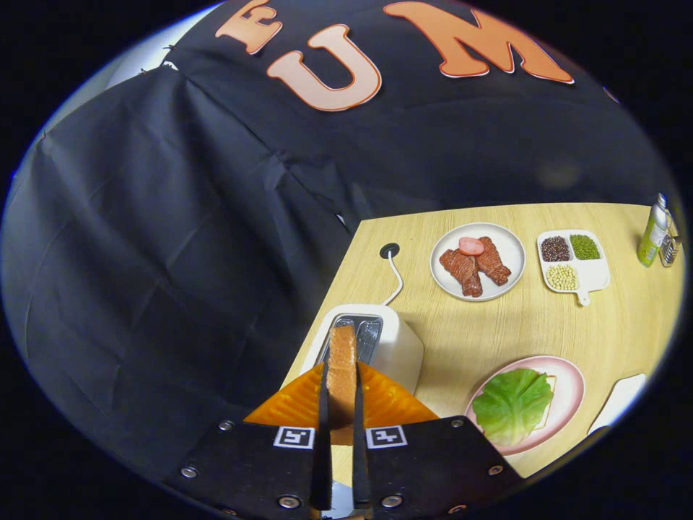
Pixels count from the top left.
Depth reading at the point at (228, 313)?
72.0 cm

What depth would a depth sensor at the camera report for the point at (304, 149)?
77.5 cm

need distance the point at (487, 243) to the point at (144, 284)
90.9 cm

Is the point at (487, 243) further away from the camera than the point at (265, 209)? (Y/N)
N

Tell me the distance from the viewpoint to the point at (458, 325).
37.9 cm

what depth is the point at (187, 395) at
50.4 cm

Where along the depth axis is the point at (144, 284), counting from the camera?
50.5 cm

